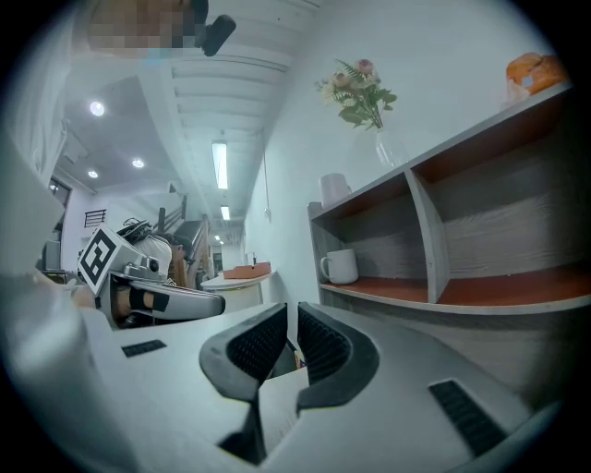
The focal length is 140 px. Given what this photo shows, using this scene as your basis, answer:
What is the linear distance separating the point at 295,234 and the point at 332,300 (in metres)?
0.563

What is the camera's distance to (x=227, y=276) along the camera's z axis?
903 mm

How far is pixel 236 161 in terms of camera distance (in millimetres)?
2354

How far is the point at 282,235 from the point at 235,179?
2.503 metres

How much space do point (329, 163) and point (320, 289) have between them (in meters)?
0.501

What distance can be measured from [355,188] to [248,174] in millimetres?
2899

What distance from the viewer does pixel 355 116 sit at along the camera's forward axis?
0.243m

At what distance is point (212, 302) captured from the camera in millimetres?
126

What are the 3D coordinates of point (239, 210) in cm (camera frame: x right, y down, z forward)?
(-160.3, -70.6, 384.3)

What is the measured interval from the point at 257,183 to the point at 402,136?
85.98 inches

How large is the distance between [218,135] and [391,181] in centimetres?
242.9

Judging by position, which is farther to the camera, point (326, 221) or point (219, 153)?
point (219, 153)

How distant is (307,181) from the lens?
0.743 m

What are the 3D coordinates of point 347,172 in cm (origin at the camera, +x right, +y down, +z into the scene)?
(19.0, -22.6, 46.4)

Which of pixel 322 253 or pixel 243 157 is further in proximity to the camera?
pixel 243 157

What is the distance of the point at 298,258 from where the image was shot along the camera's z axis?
0.894 meters

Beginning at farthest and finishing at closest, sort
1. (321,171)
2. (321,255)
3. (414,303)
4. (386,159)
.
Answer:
(321,171), (321,255), (386,159), (414,303)

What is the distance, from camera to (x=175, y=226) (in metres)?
3.110

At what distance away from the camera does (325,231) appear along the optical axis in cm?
46.5

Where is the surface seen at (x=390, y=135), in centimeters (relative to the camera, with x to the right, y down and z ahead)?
(20.1, -21.1, 22.5)

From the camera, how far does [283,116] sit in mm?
1024

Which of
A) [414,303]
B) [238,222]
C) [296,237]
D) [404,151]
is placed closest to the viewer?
[414,303]

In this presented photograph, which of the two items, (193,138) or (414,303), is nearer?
(414,303)
